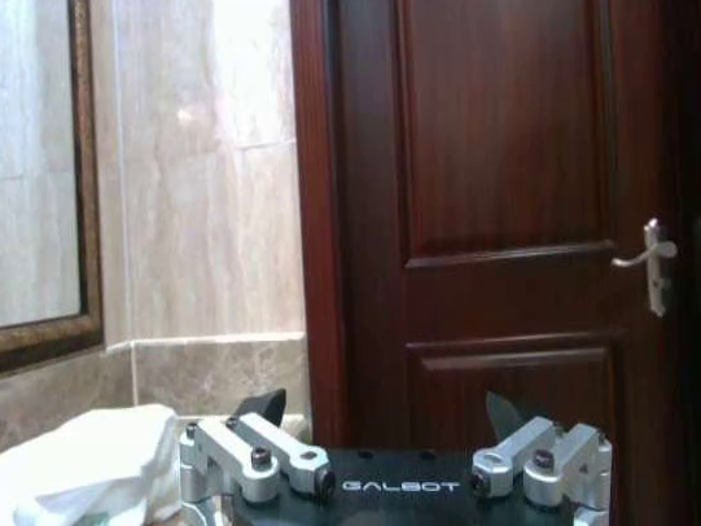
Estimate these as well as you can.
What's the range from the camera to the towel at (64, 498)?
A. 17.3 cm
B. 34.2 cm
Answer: B
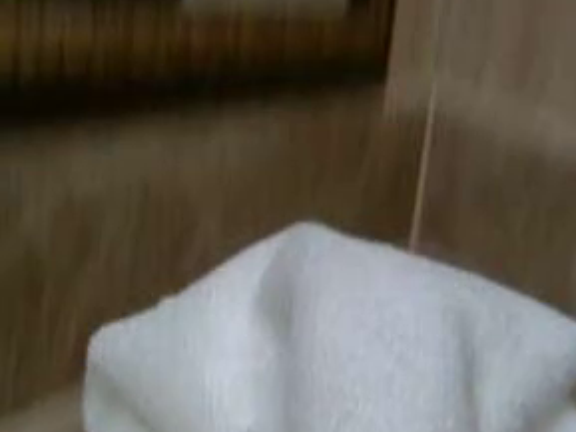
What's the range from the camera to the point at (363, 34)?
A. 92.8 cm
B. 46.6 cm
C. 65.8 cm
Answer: B
